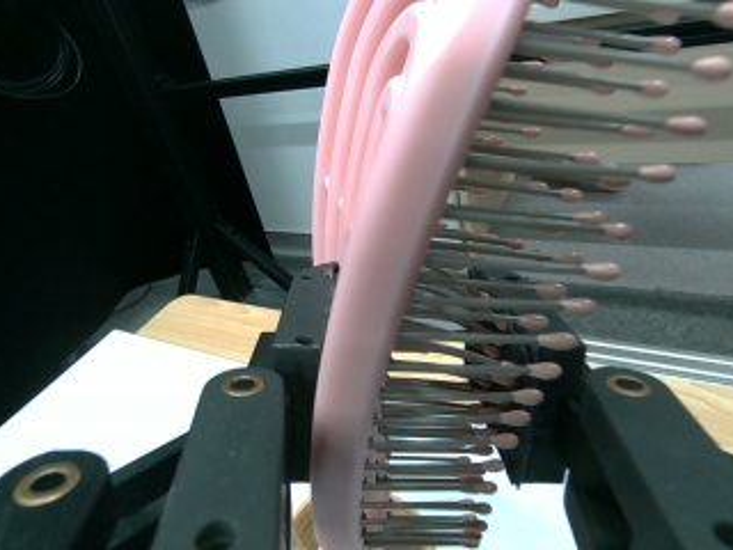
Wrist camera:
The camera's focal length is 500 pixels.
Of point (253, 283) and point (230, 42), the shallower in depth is point (230, 42).
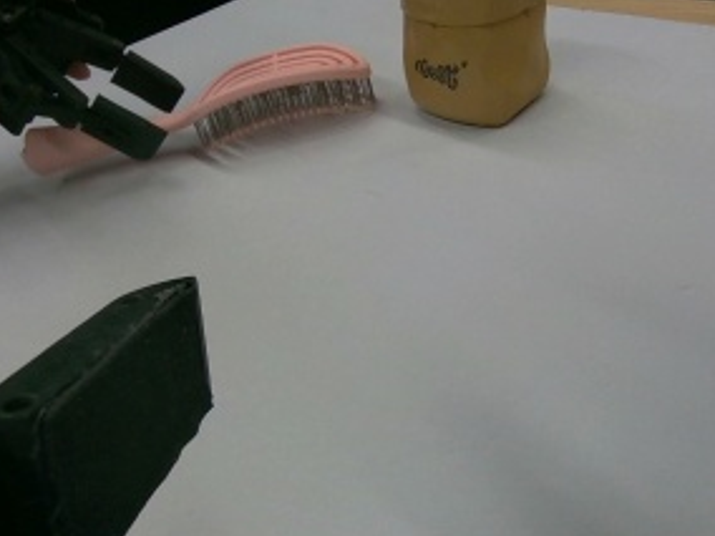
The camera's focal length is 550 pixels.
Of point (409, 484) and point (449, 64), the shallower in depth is point (409, 484).
